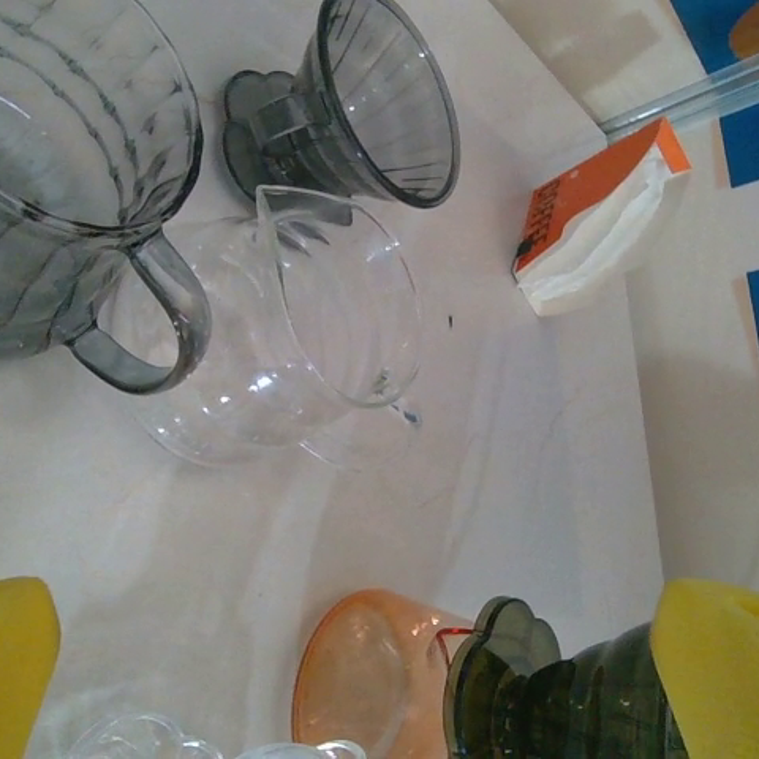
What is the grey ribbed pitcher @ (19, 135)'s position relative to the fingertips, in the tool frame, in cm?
The hand-frame displacement from the fingertips to the grey ribbed pitcher @ (19, 135) is 12.6 cm to the left, 5.4 cm up and 17.9 cm forward.

